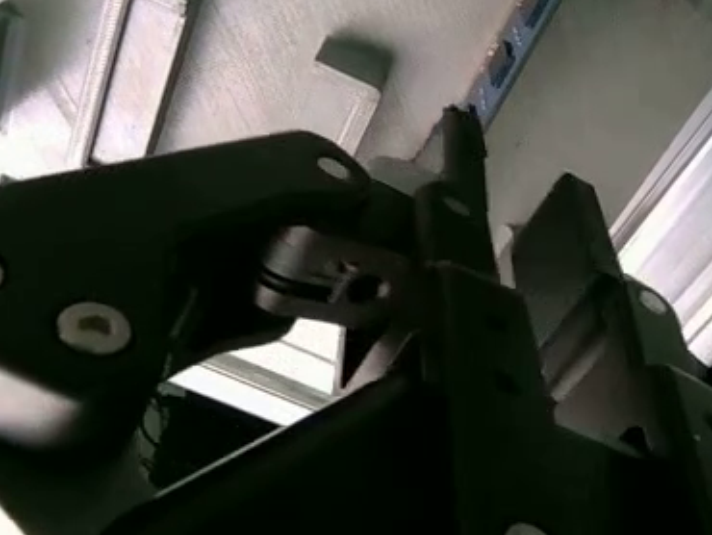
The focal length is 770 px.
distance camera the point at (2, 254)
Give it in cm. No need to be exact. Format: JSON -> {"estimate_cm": 8}
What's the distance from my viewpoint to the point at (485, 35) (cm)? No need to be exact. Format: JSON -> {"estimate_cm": 18}
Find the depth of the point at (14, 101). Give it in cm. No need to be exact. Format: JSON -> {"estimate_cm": 21}
